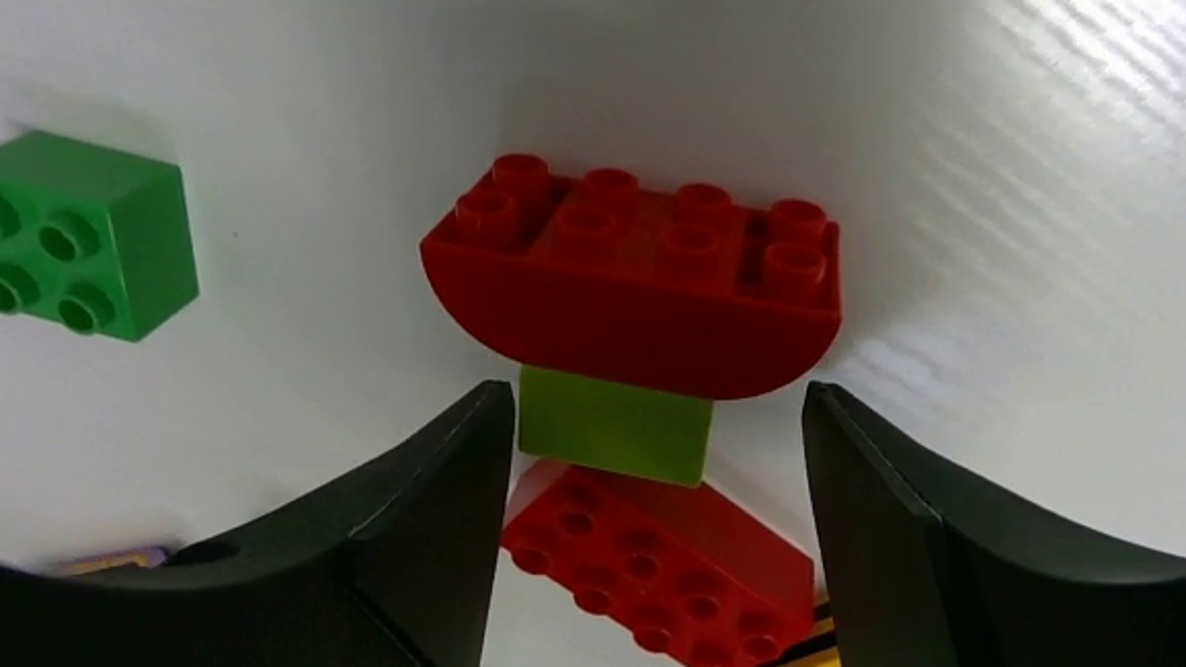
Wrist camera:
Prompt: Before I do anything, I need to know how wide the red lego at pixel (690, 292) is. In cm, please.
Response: 3.3

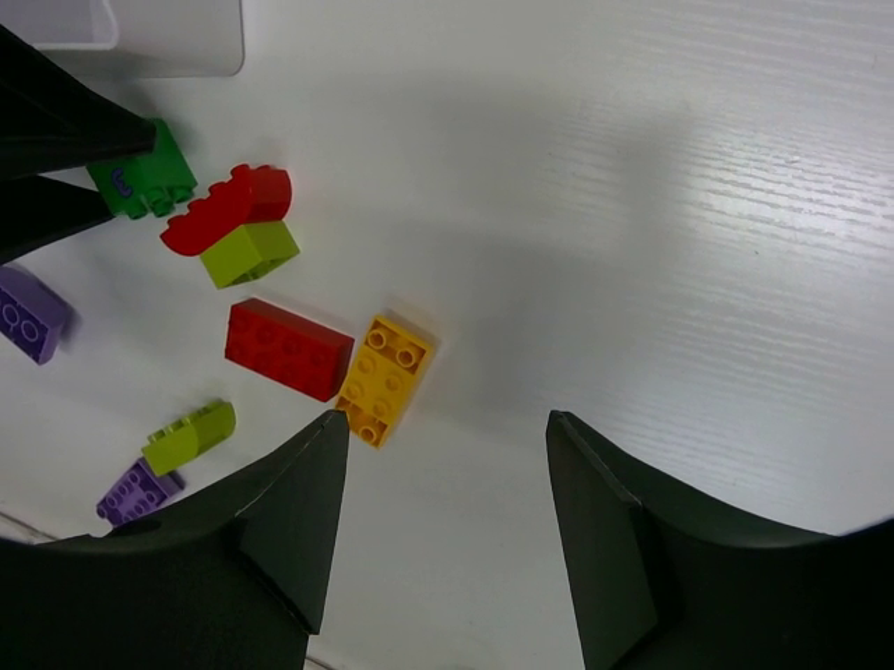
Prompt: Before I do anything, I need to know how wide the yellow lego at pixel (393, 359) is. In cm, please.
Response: 3.3

